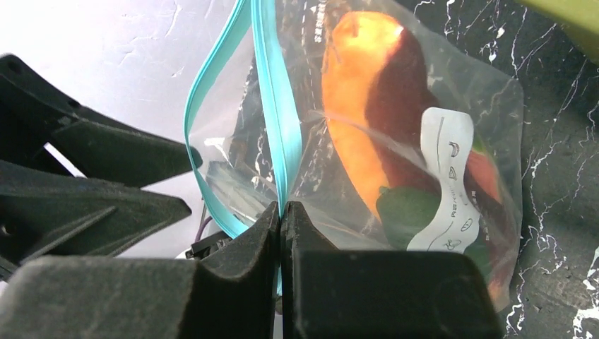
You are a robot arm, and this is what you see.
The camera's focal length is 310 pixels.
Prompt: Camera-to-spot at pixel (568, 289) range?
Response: approximately 23.6 centimetres

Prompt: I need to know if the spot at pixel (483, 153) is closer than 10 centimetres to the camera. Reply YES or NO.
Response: NO

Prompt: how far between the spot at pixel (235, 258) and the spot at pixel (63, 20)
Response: approximately 56.7 centimetres

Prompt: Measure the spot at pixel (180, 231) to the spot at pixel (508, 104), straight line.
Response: approximately 68.6 centimetres

